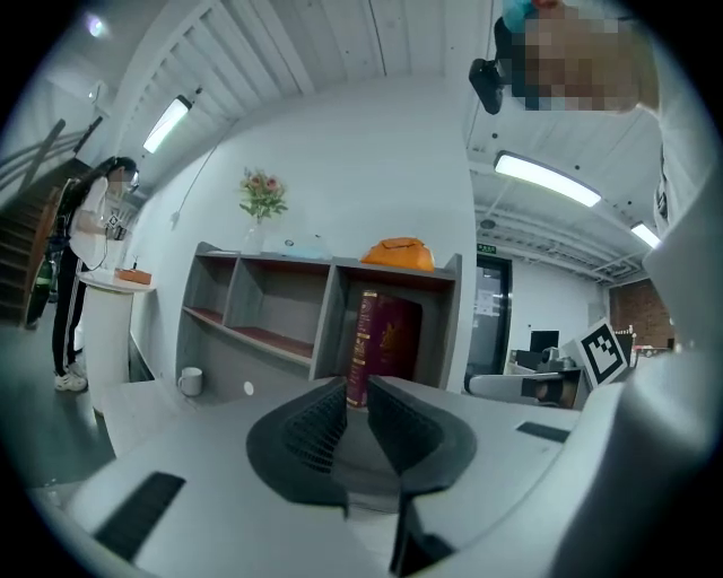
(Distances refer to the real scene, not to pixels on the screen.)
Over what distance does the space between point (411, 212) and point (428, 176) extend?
0.564ft

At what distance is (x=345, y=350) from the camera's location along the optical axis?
0.45 m

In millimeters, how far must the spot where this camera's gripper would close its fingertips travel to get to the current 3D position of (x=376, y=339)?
208

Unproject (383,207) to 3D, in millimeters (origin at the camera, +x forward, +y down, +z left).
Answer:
(513, -266, -69)

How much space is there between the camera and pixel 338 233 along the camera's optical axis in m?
0.53

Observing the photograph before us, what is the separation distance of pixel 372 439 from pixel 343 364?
9.28 inches

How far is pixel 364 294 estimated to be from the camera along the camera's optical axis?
0.33m

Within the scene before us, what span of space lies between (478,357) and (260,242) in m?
3.42

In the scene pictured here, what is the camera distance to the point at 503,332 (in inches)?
98.53

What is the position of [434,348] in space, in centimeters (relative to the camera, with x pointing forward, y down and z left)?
(39.3, 14.6, -18.0)

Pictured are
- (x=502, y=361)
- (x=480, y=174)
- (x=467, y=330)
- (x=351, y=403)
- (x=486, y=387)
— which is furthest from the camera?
(x=502, y=361)

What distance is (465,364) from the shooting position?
0.38 meters

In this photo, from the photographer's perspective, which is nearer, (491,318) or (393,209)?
(393,209)

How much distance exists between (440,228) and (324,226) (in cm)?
36.4

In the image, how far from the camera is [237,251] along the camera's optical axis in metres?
0.63

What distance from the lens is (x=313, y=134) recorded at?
68.3 centimetres

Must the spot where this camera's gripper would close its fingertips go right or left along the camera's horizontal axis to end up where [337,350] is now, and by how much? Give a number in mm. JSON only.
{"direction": "left", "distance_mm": 74}

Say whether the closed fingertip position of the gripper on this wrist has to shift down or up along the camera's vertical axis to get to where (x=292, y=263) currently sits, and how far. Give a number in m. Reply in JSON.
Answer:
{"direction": "up", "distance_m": 0.120}

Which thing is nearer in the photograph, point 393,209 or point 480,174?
point 393,209

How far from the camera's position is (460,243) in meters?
0.44

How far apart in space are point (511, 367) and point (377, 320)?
3.49 meters

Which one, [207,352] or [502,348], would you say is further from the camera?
[502,348]

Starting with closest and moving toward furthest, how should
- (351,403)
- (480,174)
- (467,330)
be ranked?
(351,403) → (467,330) → (480,174)

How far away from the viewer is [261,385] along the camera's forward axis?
0.48 meters

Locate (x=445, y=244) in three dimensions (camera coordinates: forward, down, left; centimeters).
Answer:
(45.2, -13.0, -24.0)

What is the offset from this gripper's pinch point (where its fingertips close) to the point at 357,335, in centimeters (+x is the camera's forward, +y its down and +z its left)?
(20.6, 3.4, 1.6)

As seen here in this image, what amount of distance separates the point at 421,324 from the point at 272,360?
1.537ft
